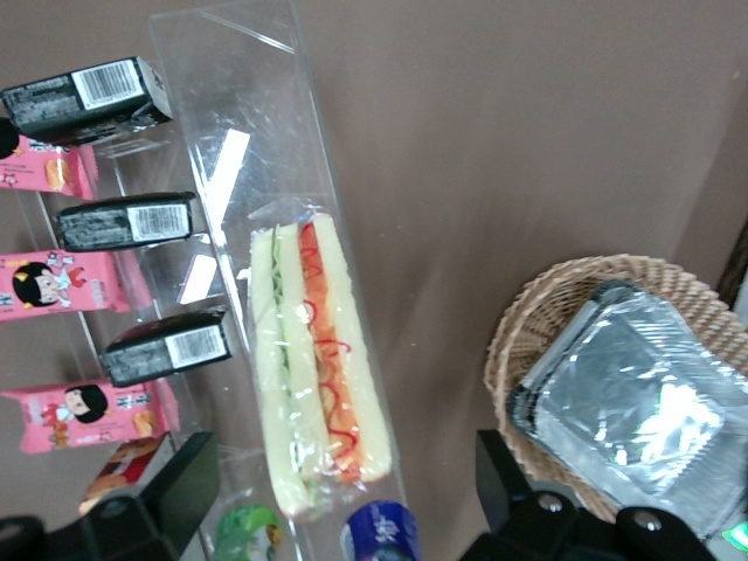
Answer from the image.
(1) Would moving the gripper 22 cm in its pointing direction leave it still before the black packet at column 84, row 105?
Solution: Nope.
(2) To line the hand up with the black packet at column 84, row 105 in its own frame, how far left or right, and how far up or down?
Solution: 15.1 cm left, then 13.7 cm up.
